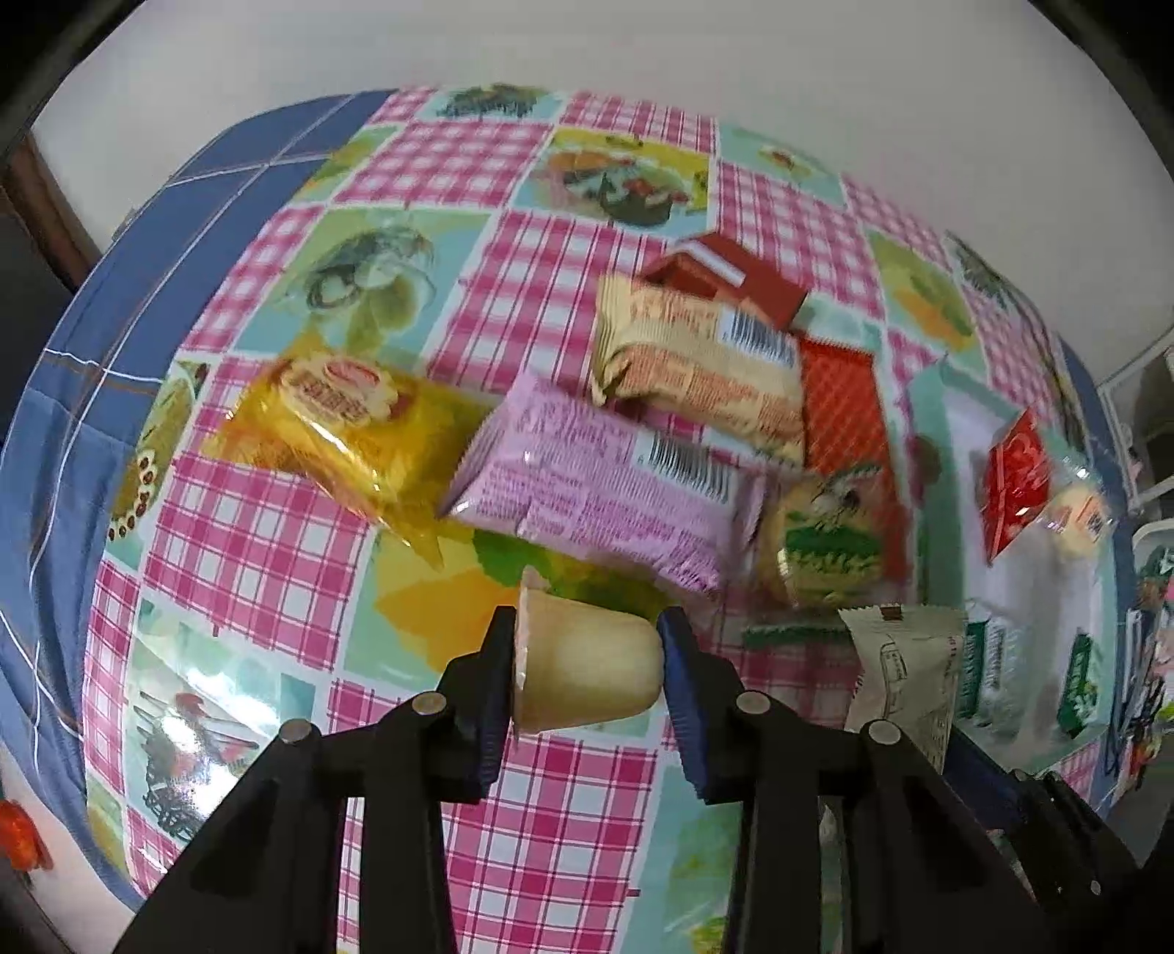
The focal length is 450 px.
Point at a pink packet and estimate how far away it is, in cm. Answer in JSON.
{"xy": [556, 472], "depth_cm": 13.0}
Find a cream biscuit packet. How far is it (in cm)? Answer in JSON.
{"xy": [703, 359], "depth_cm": 15.6}
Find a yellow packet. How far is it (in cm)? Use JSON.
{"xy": [381, 435], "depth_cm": 12.5}
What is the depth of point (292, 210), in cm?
20.9
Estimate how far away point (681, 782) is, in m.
0.141
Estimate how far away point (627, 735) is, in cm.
14.6
